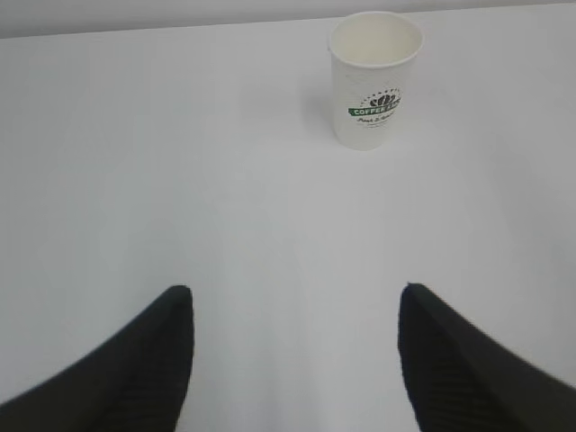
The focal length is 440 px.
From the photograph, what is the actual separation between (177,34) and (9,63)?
0.718 ft

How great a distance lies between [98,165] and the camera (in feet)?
1.547

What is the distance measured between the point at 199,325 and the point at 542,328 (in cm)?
27.4

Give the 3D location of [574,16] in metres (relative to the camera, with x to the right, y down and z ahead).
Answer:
(0.396, -0.255, 0.615)

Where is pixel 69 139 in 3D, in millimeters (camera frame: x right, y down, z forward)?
(-242, -68, 494)

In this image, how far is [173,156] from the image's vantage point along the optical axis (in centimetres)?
47.8

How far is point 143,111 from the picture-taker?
522 millimetres

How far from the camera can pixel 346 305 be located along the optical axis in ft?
1.216

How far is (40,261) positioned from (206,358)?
18.3cm

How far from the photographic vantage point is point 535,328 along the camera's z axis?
354 millimetres

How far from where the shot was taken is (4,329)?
1.195ft

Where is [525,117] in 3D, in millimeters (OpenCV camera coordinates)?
(265, -94, 500)

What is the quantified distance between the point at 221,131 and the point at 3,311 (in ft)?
0.878

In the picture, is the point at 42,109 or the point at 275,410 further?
the point at 42,109

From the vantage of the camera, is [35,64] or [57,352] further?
[35,64]

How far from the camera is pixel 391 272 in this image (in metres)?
0.388

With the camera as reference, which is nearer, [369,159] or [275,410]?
[275,410]

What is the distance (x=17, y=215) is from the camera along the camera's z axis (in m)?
0.434

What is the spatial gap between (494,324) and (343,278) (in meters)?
0.125

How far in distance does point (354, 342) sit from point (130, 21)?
0.542 metres

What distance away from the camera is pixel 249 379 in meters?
0.336
